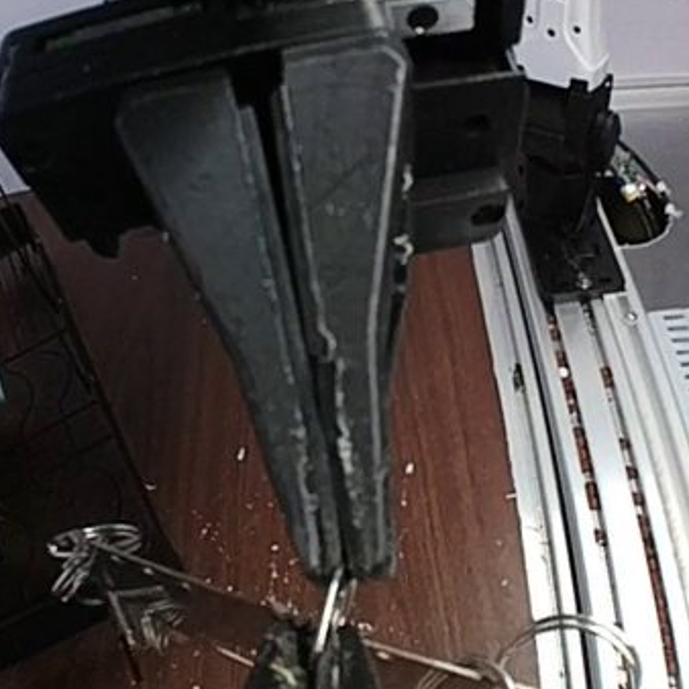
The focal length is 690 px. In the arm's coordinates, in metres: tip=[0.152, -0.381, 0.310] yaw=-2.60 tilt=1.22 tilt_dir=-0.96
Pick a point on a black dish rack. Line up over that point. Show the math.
Black dish rack: pixel (54, 469)
Spot straight below the gripper: below the image
Gap right in the image ≈ -0.250 m
Gap up in the image ≈ 0.213 m
Image right, in the arm's axes = (cos(yaw), sin(yaw)) = (cos(-2.60), sin(-2.60)) = (-0.857, -0.516)
Image up, in the arm's axes = (-sin(yaw), cos(yaw)) = (0.516, -0.857)
Move = gap right * image right + gap up * image up = -0.250 * (-0.857, -0.516) + 0.213 * (0.516, -0.857) = (0.324, -0.054) m
New position = tip + move = (0.152, -0.381) + (0.324, -0.054) = (0.476, -0.435) m
Length of the move = sqrt(0.324^2 + (-0.054)^2) = 0.328 m
Lined up before moving (within 0.02 m)? 0.328 >= 0.02, so no
